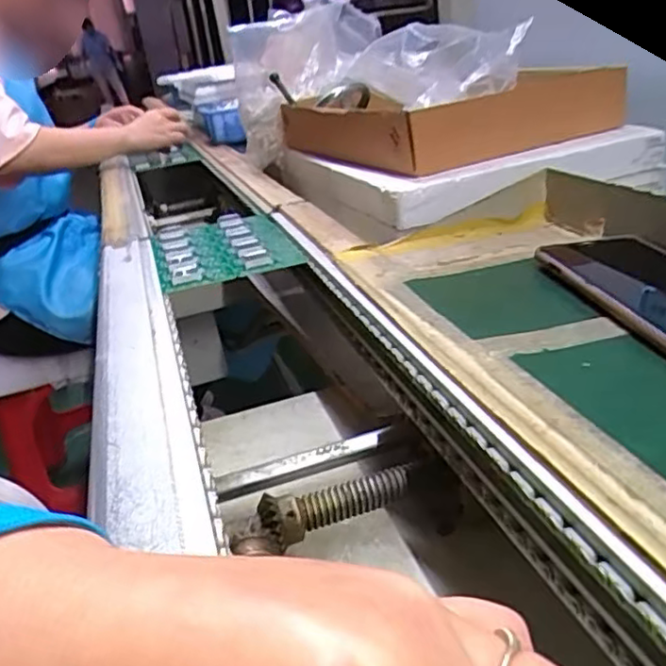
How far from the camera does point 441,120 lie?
1.914 feet

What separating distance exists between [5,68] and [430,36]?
102.6 centimetres

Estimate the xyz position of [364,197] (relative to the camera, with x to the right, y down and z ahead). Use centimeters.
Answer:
(3.2, -13.7, 65.8)

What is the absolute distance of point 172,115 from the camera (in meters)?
1.380

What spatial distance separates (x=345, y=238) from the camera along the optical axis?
57.8cm

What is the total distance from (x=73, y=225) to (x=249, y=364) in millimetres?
520

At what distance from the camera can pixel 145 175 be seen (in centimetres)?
131.6

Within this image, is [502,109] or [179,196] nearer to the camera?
[502,109]

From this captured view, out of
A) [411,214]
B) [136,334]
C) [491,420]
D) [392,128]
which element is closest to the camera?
[491,420]

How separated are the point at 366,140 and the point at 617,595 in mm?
541

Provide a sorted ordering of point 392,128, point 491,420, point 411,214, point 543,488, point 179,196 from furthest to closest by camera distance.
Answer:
point 179,196 → point 392,128 → point 411,214 → point 491,420 → point 543,488

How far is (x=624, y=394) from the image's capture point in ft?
1.132

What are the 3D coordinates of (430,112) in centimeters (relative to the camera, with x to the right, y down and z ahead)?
(8.6, -19.3, 56.8)

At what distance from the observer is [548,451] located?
26.5 cm

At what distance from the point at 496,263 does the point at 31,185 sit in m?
1.071

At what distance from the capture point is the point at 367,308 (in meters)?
0.448

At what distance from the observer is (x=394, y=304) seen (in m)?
0.420

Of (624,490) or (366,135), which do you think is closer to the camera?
(624,490)

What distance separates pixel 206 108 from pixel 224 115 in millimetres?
274

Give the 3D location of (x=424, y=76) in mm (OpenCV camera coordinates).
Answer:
(109, -305, 773)

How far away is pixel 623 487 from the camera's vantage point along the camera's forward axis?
9.24 inches

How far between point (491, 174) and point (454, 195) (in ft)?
0.138

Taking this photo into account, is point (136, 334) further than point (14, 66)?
No
